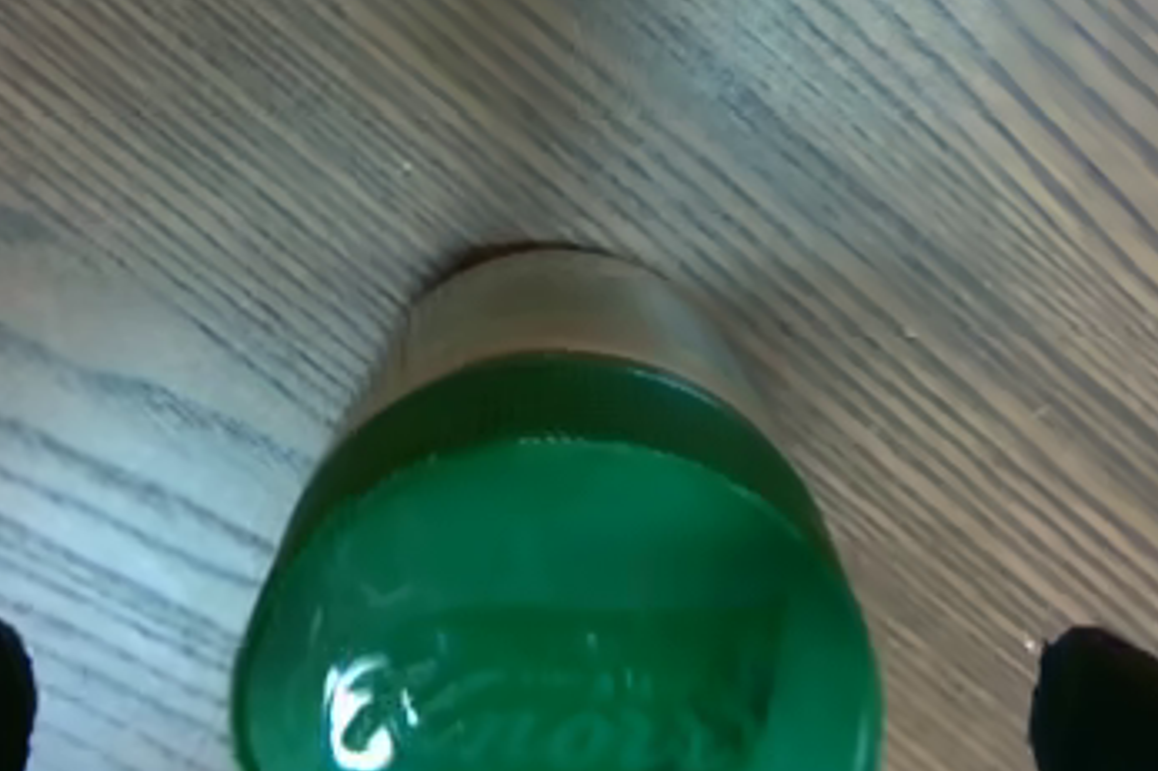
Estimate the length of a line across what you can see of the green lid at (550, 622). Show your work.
Actual span: about 6.0 cm
Edges: (251, 622), (862, 622)
Span in pixels = 862 - 251 = 611 px
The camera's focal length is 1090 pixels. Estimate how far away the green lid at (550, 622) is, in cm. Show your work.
Distance from the camera = focal length * actual span / span in pixels = 1090 * 6.0 / 611 = 10.7 cm
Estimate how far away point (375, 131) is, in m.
0.179
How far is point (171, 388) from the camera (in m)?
0.189
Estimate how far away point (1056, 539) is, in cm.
19.6
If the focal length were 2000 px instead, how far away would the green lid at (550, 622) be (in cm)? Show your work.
Distance from the camera = focal length * actual span / span in pixels = 2000 * 6.0 / 611 = 19.6 cm
